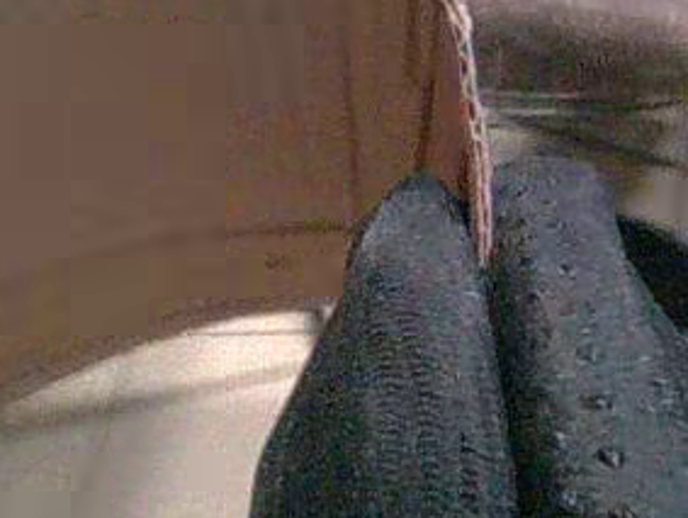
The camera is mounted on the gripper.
The Euclidean distance from the surface at (504,463) to the surface at (120,229) measures 6 inches.
Looking at the surface at (334,205) and the surface at (433,373), the camera sits closer to the surface at (433,373).
Looking through the camera, the surface at (120,229) is about 8 inches away.
The estimated depth of the surface at (475,134) from the camera is 4 inches.
The distance of the surface at (475,134) from the surface at (334,205) is about 3 inches.
